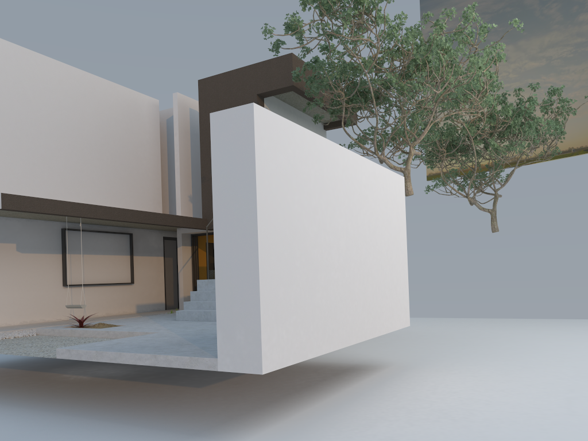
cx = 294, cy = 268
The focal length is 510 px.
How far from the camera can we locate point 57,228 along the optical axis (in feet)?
36.6

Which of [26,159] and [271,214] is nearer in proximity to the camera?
[271,214]

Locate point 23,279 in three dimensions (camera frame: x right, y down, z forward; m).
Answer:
(-5.57, 0.23, 10.44)

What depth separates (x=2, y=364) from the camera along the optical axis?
9.64 meters

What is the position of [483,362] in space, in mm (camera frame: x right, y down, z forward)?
(3060, 1510, 8175)

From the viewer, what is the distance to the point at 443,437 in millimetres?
4496

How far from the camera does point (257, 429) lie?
4.95 metres

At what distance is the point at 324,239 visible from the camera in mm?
5494

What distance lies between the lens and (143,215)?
10751 mm

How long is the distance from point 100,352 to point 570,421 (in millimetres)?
4772

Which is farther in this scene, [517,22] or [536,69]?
[536,69]

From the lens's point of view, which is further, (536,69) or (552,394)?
(536,69)

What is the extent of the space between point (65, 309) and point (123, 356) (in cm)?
688

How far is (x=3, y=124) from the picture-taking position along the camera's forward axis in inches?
402

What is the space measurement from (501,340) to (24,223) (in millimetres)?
10239

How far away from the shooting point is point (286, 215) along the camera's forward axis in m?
4.82

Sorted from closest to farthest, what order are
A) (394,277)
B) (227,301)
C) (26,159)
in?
(227,301), (394,277), (26,159)

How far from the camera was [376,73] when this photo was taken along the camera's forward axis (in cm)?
940

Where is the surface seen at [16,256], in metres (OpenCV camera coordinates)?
(-5.65, -0.25, 10.34)

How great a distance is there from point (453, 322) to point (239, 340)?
37.3 feet

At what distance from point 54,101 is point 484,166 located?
1610 cm

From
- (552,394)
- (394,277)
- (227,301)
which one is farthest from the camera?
(394,277)

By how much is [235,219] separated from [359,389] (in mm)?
3161
